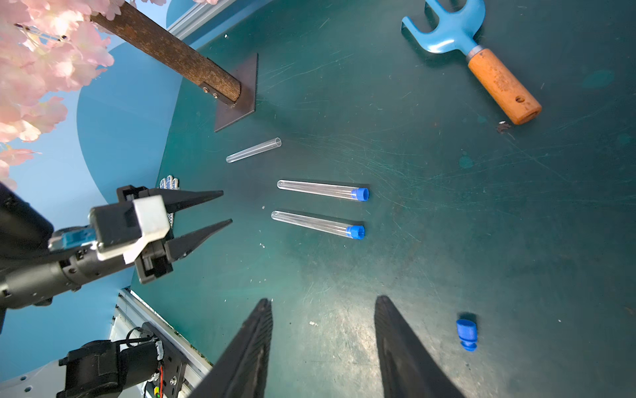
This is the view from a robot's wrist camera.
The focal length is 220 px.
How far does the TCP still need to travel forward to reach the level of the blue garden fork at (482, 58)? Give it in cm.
19.8 cm.
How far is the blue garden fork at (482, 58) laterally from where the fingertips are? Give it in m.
0.167 m to the right.
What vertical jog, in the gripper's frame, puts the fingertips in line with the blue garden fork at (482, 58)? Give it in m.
0.095 m up.
